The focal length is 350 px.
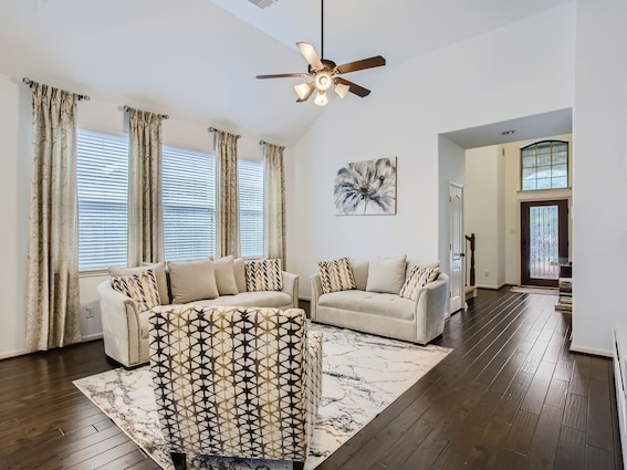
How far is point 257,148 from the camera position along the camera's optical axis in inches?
238

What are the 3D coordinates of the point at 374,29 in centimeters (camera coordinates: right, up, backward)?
(76, 259, -440)

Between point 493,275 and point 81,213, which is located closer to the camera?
point 81,213

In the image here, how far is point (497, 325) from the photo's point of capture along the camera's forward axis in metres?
4.85

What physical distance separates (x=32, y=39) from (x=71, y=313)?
2.83 metres

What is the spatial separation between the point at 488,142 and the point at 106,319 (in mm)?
5678

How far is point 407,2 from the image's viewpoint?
12.9 feet

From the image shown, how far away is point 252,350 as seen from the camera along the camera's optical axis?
1611mm

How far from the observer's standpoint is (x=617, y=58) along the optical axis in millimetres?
3539

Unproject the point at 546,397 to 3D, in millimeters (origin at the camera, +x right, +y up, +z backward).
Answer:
(1816, -1269, -2778)

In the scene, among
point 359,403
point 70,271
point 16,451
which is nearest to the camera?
point 16,451

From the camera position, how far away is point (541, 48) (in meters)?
4.15

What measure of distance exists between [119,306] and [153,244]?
56.3 inches

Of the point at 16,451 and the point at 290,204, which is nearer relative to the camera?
the point at 16,451

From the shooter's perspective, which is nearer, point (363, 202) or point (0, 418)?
point (0, 418)

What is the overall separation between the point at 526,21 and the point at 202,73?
13.1 ft

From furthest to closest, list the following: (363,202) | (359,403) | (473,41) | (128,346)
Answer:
(363,202)
(473,41)
(128,346)
(359,403)

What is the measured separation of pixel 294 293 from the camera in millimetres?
4938

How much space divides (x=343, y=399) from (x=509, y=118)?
3.84m

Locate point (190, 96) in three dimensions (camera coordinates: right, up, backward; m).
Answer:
(-1.69, 1.89, -4.69)

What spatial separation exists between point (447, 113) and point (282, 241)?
3.34m

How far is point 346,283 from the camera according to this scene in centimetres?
508

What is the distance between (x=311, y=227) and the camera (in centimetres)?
645
